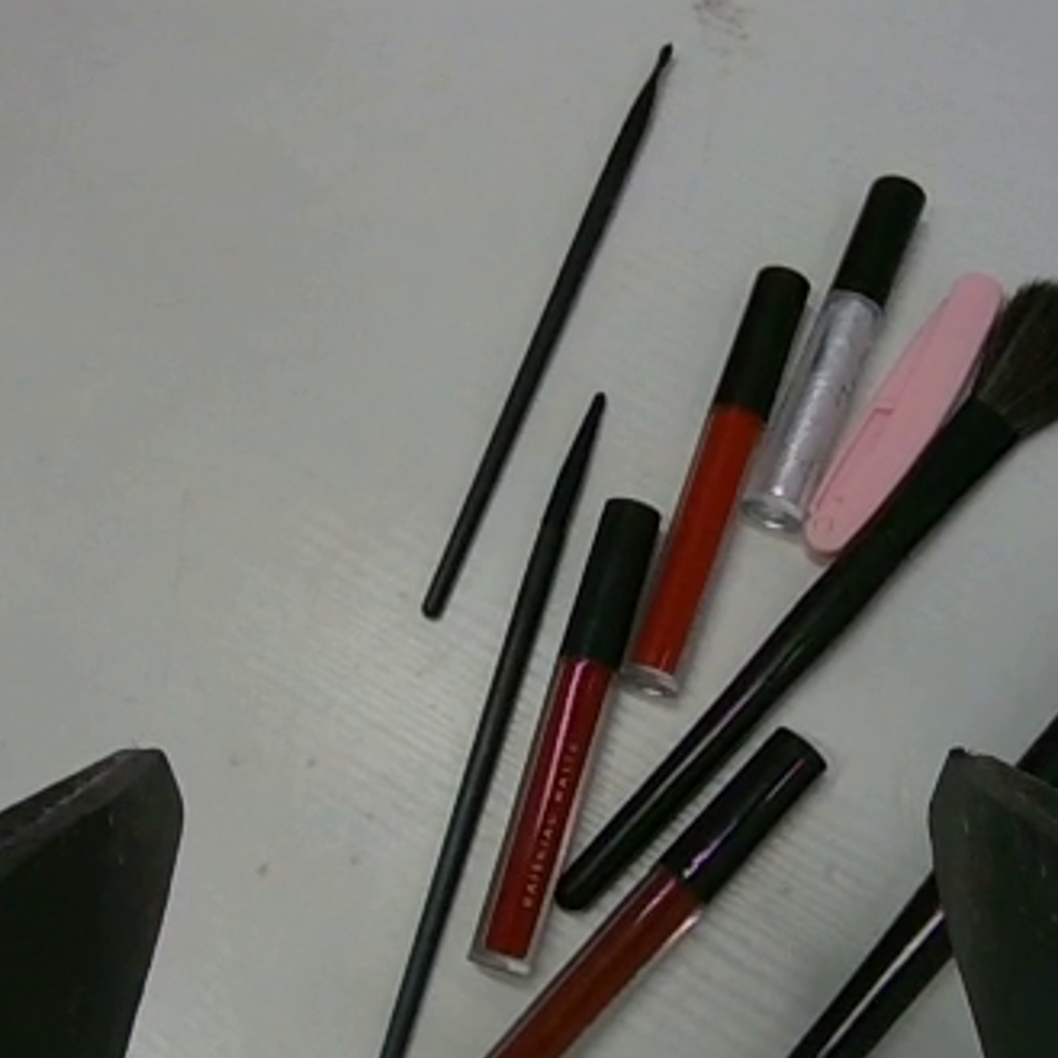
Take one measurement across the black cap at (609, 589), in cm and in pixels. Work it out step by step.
Real size ≈ 3.5 cm
Edges: (590, 658), (634, 503)
Size in the image = √((634 - 590)² + (658 - 503)²) = 161 px
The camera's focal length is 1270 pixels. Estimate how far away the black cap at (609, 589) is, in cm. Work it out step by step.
Depth = focal length · real size / size in the image = 1270 · 3.5 / 161 = 27.6 cm
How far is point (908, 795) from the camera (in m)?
0.26
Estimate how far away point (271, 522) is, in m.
0.30
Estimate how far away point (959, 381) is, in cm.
28.4
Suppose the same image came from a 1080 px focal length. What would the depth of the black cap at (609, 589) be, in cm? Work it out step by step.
Depth = focal length · real size / size in the image = 1080 · 3.5 / 161 = 23.5 cm
